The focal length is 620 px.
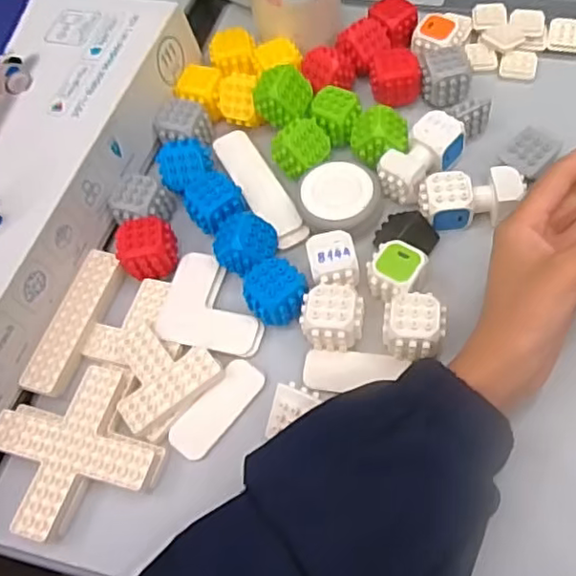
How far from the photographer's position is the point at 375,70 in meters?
0.475

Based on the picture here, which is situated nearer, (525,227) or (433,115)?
(525,227)

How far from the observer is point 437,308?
365mm

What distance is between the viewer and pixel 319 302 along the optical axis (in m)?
0.374

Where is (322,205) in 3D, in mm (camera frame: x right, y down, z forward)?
(24, -55, 423)

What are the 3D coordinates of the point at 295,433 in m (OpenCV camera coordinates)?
(0.005, 0.079, 0.335)

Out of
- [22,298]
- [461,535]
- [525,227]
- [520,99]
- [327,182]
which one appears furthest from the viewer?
[520,99]

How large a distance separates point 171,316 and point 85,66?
0.201 metres

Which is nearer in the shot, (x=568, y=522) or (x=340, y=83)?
(x=568, y=522)

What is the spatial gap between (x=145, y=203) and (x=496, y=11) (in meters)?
0.330

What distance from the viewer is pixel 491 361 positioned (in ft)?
1.010

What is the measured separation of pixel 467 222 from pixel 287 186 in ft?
0.430

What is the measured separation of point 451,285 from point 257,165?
16.7 centimetres

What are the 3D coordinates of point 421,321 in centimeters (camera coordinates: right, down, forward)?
(7.9, 2.0, 36.0)

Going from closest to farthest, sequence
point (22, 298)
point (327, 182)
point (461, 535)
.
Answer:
1. point (461, 535)
2. point (22, 298)
3. point (327, 182)

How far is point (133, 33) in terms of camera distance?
0.476m

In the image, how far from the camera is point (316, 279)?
1.278ft

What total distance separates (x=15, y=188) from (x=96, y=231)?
0.181 ft

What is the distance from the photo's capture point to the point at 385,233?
0.425 meters

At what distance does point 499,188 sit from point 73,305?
0.959 feet

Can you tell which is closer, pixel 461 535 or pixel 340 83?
pixel 461 535

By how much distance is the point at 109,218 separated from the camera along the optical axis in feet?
1.474

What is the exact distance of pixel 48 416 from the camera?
0.387m
